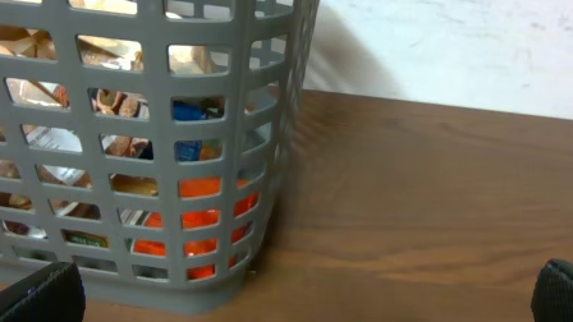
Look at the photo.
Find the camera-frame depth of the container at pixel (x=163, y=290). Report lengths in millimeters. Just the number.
269
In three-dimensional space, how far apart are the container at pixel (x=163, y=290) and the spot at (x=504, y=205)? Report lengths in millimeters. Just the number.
331
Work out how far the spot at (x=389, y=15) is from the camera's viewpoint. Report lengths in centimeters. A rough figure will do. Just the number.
55
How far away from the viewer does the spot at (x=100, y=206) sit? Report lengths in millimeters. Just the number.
217
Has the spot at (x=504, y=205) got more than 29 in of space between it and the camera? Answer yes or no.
No.
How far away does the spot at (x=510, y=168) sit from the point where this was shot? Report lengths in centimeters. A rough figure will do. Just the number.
47
